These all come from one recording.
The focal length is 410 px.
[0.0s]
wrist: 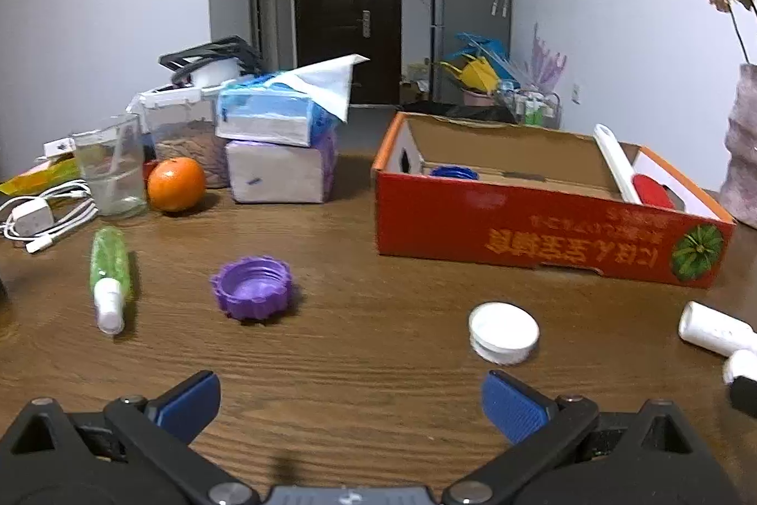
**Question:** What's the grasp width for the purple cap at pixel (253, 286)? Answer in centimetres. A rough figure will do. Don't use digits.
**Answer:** Five centimetres

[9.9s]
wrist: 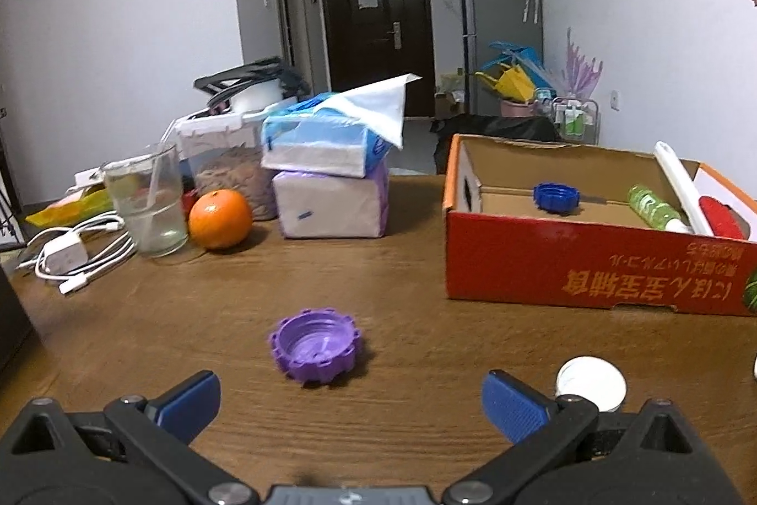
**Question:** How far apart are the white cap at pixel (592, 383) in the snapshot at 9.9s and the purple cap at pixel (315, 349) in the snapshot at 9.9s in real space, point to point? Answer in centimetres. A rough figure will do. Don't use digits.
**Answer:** Seventeen centimetres

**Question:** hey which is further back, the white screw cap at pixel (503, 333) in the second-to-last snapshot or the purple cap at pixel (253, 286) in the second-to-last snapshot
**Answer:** The purple cap

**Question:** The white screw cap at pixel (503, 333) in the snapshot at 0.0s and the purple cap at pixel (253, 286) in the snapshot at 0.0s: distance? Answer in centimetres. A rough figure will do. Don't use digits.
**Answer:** Seventeen centimetres

